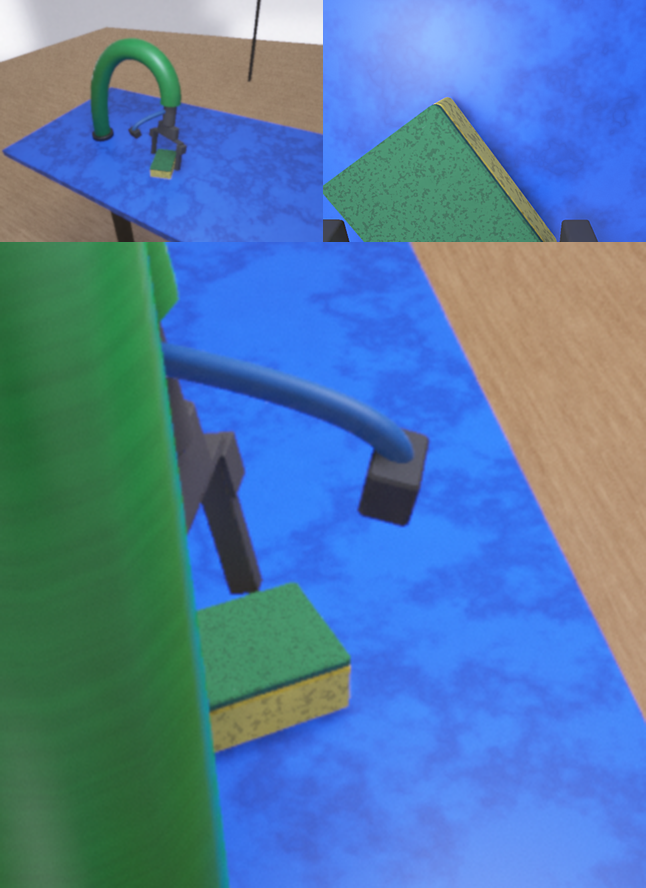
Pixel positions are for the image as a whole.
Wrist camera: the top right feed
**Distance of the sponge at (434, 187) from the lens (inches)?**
Approximately 5.1 inches.

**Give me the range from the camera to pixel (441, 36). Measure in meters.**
Close to 0.154 meters.

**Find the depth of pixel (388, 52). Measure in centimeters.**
15.7 centimeters or so.

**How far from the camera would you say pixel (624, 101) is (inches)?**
It's 6.1 inches away.

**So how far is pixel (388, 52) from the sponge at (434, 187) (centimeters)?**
~7.8 centimeters

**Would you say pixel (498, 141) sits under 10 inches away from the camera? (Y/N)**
Y

